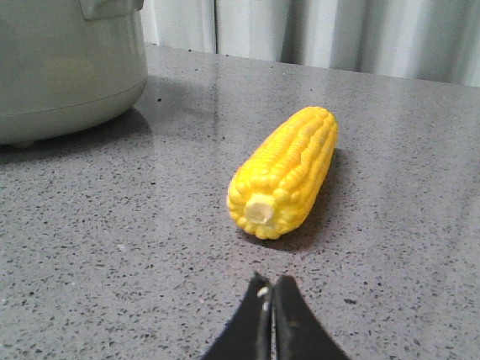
how far in front of the tool tip is the corn, along the approach
a: 0.065 m b: 0.108 m c: 0.179 m d: 0.297 m
b
